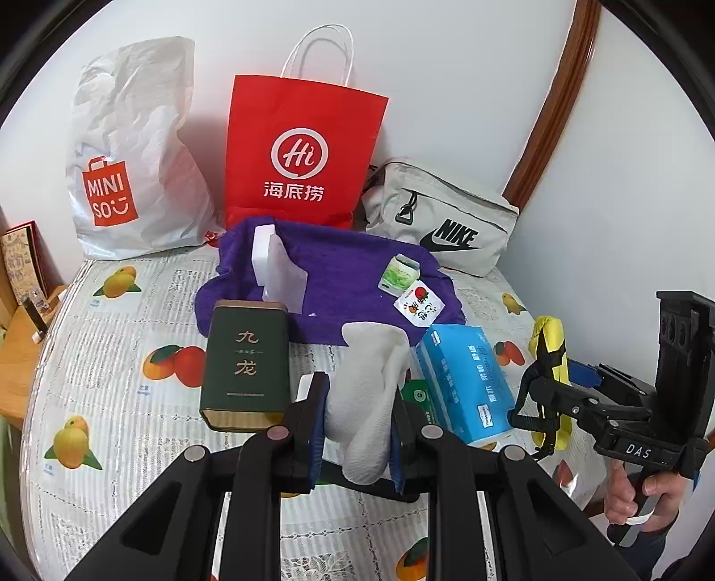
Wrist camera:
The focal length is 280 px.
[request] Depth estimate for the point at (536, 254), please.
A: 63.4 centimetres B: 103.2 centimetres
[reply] A: 63.4 centimetres
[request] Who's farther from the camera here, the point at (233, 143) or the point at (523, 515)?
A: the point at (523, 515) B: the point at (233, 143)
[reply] B: the point at (233, 143)
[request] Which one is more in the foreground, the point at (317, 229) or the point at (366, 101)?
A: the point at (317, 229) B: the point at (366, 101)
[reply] B: the point at (366, 101)
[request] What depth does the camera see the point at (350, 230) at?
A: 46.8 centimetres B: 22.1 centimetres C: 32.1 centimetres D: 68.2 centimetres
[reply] A: 46.8 centimetres
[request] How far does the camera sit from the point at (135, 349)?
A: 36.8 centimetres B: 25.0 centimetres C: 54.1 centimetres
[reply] B: 25.0 centimetres
